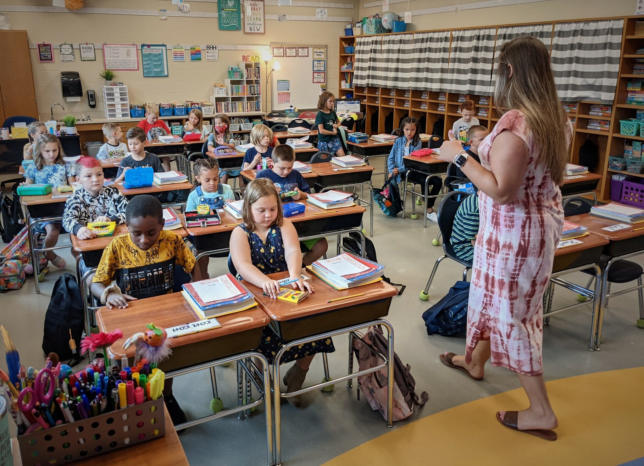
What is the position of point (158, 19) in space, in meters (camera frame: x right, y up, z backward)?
(-2.92, 3.81, -9.24)

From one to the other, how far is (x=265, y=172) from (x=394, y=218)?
2.23 metres

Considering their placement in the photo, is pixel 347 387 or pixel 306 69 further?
pixel 306 69

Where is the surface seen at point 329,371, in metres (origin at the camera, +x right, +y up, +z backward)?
(0.04, -0.79, -2.97)

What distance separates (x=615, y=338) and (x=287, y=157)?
2.61 m

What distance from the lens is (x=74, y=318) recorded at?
2963 millimetres

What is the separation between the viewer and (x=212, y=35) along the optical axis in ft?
32.0

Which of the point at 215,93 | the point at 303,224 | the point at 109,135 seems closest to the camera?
the point at 303,224

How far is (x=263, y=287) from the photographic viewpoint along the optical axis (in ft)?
7.26

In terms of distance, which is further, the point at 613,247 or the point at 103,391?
the point at 613,247

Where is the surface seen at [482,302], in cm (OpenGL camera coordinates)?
(73, -32, -235)

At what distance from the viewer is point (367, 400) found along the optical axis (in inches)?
104

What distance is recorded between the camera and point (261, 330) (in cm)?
204

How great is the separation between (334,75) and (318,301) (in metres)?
9.96

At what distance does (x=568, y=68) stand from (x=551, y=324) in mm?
4383

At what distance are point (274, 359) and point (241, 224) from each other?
81cm

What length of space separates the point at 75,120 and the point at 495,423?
7.34 metres

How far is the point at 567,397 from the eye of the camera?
2.69 meters

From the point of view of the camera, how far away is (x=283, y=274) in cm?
244

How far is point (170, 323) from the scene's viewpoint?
6.28 ft

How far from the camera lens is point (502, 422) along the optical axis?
2477 mm

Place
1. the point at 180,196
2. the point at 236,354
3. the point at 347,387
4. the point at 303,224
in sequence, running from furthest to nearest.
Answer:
the point at 180,196 > the point at 303,224 > the point at 347,387 > the point at 236,354
